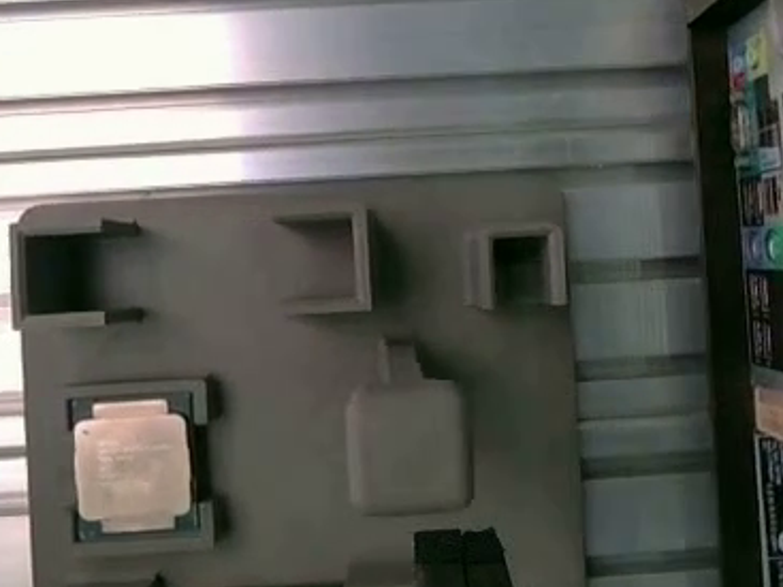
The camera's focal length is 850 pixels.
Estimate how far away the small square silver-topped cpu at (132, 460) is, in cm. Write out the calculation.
Real size: about 4.9 cm
Edge pixels: (130, 402), (135, 530)
Size in pixels = sqrt((135 - 130)^2 + (530 - 402)^2) = 128 px
Depth = focal length * real size / size in pixels = 850 * 4.9 / 128 = 32.5 cm
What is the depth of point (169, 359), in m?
0.335
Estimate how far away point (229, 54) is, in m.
0.346
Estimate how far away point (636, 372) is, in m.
0.346
